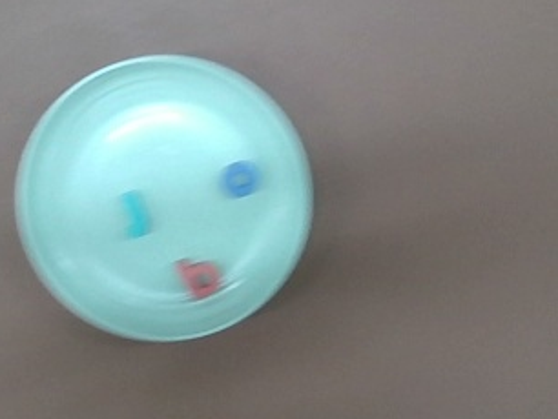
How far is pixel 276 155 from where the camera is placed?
0.491 metres

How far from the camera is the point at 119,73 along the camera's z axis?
468mm

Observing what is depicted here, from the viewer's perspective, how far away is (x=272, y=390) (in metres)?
0.535

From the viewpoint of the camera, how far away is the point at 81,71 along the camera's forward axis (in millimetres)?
480

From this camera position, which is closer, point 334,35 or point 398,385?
point 334,35

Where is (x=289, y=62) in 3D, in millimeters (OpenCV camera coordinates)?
(6, -102, 495)

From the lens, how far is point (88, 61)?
1.574 ft

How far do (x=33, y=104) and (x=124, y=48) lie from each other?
0.075 meters

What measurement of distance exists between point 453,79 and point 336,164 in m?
0.102

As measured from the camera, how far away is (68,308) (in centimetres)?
50.8

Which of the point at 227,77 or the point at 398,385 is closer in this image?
the point at 227,77

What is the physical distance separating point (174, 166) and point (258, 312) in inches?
4.91

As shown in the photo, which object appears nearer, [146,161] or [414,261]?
[146,161]

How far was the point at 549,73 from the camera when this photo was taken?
51.6 centimetres

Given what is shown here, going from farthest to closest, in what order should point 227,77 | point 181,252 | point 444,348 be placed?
1. point 444,348
2. point 181,252
3. point 227,77

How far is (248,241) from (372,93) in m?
0.136

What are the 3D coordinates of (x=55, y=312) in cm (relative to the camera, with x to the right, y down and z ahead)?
(-16.4, 7.5, 50.8)

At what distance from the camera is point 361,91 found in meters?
0.504

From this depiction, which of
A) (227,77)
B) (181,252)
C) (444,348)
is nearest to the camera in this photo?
(227,77)

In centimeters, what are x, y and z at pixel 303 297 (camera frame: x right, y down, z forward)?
(1.7, 6.5, 52.6)

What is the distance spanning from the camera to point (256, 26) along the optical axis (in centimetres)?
48.8

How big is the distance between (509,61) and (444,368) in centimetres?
23.3

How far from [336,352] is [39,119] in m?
0.276
